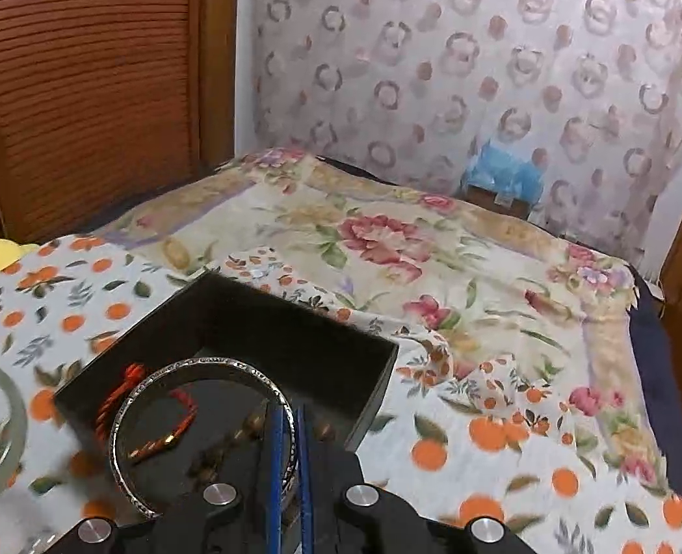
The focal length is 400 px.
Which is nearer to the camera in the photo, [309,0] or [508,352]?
[508,352]

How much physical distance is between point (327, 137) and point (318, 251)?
1.341 m

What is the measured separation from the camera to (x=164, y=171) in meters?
1.156

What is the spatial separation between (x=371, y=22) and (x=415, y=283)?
59.50 inches

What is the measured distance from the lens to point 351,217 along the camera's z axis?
1154mm

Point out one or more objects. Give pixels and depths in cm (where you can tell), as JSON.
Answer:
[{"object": "open black box", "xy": [360, 363], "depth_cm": 21.5}, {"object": "silver bangle", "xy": [130, 411]}]

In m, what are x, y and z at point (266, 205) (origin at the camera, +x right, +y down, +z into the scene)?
(-0.208, -0.206, 1.122)

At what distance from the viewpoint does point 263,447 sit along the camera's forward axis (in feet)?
0.301

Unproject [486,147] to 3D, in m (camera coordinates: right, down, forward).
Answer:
(0.725, -0.640, 1.816)

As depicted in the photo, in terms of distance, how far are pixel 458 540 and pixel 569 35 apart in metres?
2.045

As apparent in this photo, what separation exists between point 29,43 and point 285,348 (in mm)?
922

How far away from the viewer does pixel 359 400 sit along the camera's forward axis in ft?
0.734

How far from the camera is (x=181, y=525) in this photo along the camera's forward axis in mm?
60

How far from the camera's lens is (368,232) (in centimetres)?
107.3

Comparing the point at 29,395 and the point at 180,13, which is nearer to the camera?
the point at 29,395

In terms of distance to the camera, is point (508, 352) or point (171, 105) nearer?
point (508, 352)

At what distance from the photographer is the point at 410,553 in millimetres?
60

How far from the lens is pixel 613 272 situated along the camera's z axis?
3.495ft
